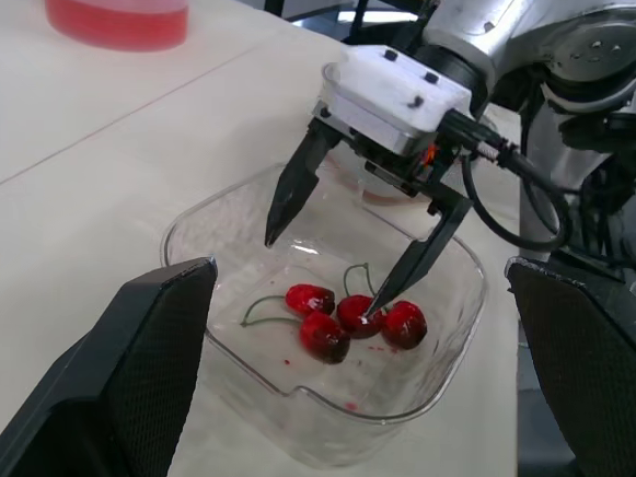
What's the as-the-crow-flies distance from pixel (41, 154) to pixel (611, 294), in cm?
My estimate is 38.4 cm.
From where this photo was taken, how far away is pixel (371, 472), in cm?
It's roughly 22.7 cm from the lens.
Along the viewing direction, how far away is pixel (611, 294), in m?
It's roughly 0.071 m from the lens.
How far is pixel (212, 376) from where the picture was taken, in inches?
Roughly 9.3 in from the viewpoint.
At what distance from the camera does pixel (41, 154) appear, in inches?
Close to 13.3 in.
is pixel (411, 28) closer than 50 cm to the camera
yep
